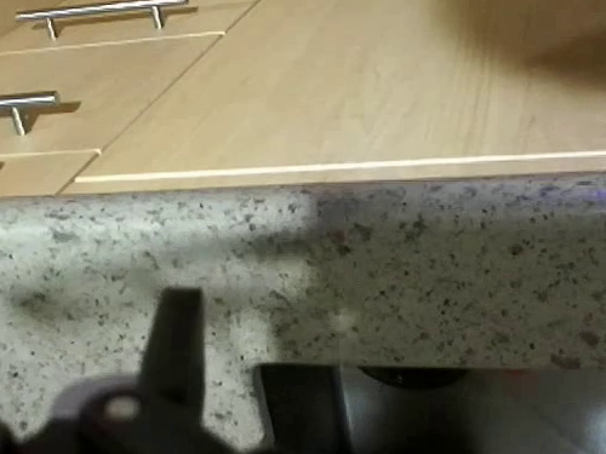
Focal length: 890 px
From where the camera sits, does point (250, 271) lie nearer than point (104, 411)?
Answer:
nope
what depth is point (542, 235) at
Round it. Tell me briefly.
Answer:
Estimated at 0.40 metres.
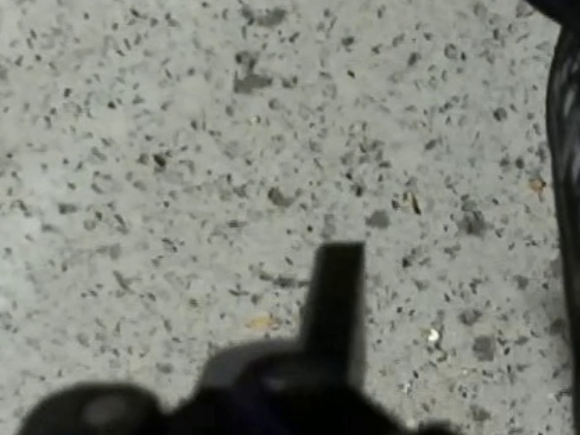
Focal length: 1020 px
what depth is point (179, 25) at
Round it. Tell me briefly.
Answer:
Estimated at 0.31 metres.
